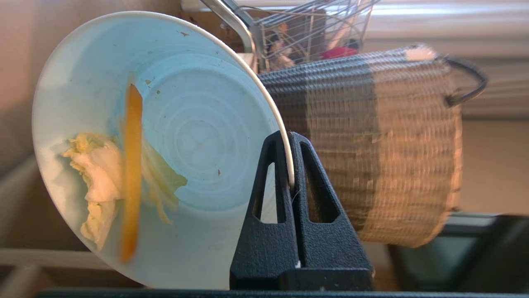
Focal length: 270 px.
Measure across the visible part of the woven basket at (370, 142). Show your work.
Real size ≈ 37.9 cm
Opposite edges: (358, 55), (384, 243)
Apparent size = √((384 - 358)² + (243 - 55)²) = 190 px
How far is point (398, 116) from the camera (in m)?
0.47
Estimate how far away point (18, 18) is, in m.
0.56
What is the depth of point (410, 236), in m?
0.51
